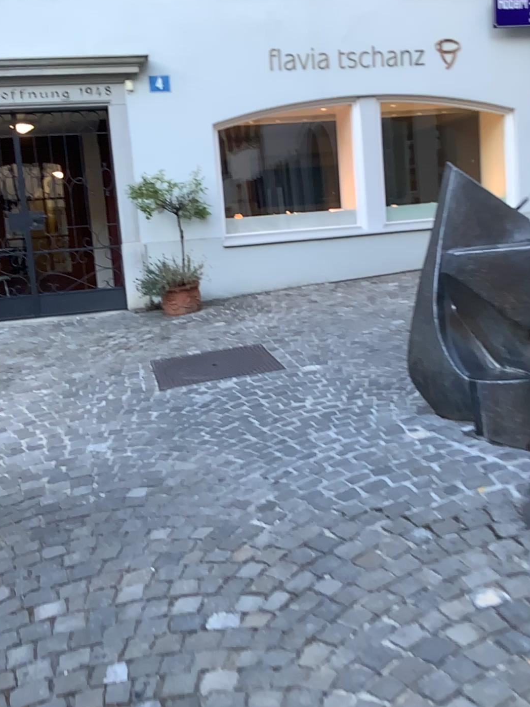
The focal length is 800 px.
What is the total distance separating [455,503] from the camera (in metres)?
2.91

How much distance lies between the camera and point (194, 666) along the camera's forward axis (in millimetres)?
2269

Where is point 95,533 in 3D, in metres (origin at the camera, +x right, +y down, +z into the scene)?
(-0.66, 0.70, 3.20)

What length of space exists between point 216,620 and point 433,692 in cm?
73

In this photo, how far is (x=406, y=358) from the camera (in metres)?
3.91

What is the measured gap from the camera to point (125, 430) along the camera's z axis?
14.3 feet

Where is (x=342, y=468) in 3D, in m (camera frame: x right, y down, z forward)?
(0.33, 0.49, 3.42)

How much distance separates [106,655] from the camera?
240 cm

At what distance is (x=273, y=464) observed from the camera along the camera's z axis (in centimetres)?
359

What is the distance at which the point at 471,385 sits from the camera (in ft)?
11.5

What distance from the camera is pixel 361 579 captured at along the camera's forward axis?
2.55 metres

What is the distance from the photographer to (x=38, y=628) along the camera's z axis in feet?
8.55

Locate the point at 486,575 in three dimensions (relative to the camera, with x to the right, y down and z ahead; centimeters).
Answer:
(67, 67, 245)
